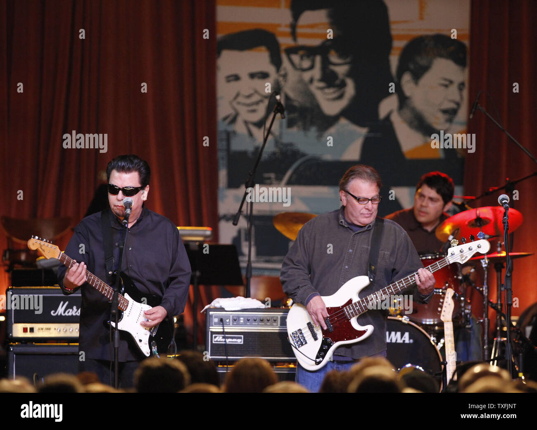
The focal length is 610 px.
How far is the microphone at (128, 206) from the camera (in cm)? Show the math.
Edge pixels: (129, 197), (129, 215)
Actual size across the view ≈ 11.2 cm
Apparent size = 215 − 197 = 18 px
Distance from the camera = focal length × actual size ÷ apparent size = 610 × 11.2 ÷ 18 = 379.6 cm
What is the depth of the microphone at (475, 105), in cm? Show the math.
Edge pixels: (480, 91), (469, 118)
Actual size across the view ≈ 31.4 cm
Apparent size = √((480 − 469)² + (118 − 91)²) = 29 px
Distance from the camera = focal length × actual size ÷ apparent size = 610 × 31.4 ÷ 29 = 660.5 cm
